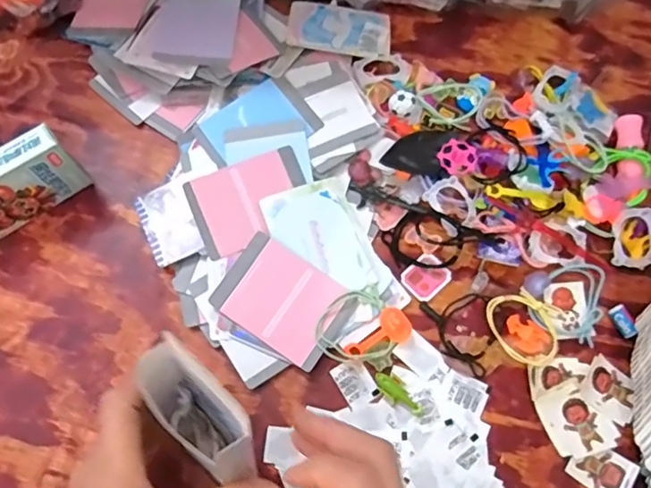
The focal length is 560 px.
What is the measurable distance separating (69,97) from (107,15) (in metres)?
0.101

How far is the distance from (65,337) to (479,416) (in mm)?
298

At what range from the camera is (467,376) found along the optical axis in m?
0.393

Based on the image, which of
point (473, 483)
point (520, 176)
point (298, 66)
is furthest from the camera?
point (298, 66)

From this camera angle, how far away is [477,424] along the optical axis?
15.00 inches

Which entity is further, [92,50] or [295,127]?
[92,50]

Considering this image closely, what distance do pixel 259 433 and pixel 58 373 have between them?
14.9cm

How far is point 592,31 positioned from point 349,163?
0.842 ft

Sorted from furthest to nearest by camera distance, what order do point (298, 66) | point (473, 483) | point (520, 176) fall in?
point (298, 66) > point (520, 176) > point (473, 483)

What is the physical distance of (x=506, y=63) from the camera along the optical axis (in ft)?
1.593

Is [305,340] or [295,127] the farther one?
[295,127]

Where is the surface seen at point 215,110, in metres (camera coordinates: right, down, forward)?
(-0.090, -0.109, 0.457)

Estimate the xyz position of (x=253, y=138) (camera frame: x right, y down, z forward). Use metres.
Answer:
(-0.056, -0.082, 0.432)

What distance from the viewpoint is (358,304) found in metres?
0.398

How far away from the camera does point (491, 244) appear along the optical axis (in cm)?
41.3

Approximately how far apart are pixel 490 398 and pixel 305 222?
18.0 centimetres

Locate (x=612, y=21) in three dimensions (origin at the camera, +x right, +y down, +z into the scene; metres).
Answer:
(0.257, -0.199, 0.499)

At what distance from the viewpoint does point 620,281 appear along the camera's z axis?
41.4 cm

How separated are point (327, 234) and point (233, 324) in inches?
3.68

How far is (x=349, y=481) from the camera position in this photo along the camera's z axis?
242 millimetres

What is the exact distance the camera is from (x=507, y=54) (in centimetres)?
48.9

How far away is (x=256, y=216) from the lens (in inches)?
16.28

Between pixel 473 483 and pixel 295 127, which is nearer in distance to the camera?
pixel 473 483
